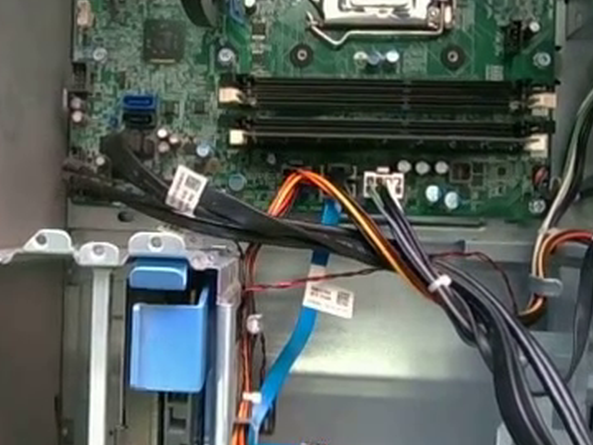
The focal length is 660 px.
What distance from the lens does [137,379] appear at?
0.634ft

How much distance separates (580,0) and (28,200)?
28.1 cm

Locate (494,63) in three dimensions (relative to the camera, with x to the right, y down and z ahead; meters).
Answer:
(0.098, -0.079, 0.338)

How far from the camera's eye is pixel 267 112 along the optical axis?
0.330 meters

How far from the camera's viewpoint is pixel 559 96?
348 mm

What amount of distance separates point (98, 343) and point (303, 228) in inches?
4.41

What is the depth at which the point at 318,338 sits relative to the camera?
35.5cm

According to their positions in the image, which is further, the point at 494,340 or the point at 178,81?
the point at 178,81

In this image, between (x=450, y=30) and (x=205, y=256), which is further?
(x=450, y=30)

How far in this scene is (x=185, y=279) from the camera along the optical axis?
0.195 metres

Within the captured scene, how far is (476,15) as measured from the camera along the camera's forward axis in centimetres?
33.8

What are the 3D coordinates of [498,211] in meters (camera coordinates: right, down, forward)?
(0.100, -0.005, 0.339)

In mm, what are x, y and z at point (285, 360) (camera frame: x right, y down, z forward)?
(-5, 62, 294)

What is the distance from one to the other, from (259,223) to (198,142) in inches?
3.29

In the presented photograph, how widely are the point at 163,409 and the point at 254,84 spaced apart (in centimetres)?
17.8

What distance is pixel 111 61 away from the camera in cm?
33.4

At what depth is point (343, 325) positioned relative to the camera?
1.165 feet

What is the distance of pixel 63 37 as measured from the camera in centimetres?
32.3

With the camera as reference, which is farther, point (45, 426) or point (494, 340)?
point (45, 426)

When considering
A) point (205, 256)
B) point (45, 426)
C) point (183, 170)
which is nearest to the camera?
point (205, 256)

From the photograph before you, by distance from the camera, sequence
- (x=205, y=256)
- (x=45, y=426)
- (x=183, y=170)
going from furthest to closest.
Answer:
(x=45, y=426)
(x=183, y=170)
(x=205, y=256)

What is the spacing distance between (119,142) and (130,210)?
0.221ft

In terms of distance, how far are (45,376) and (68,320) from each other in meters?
0.039
